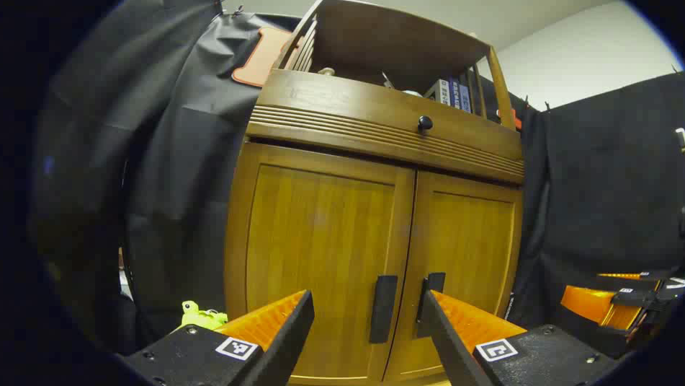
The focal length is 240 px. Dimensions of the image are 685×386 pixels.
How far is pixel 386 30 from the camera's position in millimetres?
526

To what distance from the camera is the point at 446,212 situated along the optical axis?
0.35 m

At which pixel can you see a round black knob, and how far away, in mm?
[424, 123], 337 mm

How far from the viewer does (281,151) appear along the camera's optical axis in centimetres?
31.9

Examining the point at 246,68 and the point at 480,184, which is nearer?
the point at 480,184

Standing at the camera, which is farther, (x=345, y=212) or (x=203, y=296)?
(x=203, y=296)

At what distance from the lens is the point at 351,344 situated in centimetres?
30.9

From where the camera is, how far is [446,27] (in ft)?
1.49

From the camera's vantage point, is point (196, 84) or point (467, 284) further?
point (196, 84)

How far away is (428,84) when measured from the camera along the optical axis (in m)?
0.75

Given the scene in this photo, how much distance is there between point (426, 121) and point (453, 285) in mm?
325

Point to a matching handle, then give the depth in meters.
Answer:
(437, 279), 0.306 meters

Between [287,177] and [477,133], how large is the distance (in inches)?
14.03

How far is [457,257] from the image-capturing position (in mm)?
348

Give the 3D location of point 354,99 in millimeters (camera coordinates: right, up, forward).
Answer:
(17, 174, 348)

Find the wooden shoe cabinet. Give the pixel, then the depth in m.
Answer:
(372, 242), 0.330 m

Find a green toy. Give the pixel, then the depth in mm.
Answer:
(202, 315), 370 mm

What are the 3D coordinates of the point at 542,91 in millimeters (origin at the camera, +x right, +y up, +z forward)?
(1190, 703, 863)

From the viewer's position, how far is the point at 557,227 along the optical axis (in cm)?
69.7

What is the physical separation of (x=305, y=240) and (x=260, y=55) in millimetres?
772

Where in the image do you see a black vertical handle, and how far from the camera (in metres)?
(382, 309), 0.291 metres

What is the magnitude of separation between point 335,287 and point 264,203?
6.67 inches
